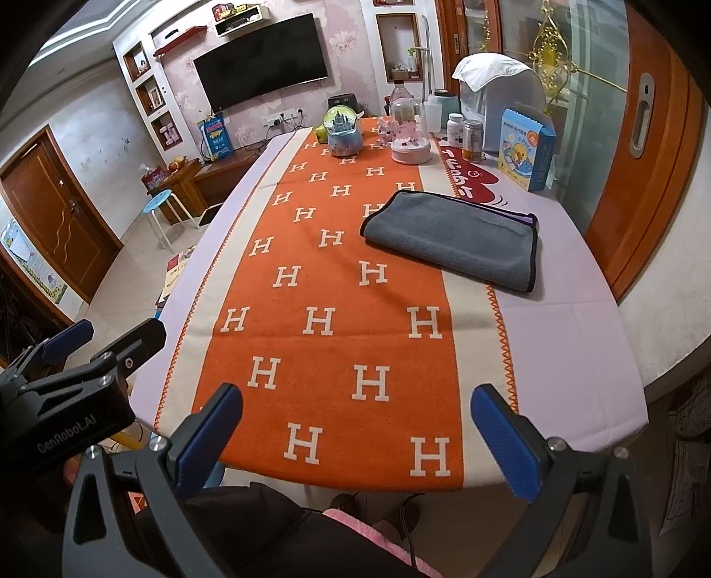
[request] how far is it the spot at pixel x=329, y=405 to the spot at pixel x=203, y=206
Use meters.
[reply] 2.671 m.
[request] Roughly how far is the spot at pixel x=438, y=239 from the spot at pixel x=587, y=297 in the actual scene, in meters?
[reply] 0.283 m.
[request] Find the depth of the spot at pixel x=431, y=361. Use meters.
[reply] 0.329 m.
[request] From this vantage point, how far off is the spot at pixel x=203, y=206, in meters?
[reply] 2.255 m.
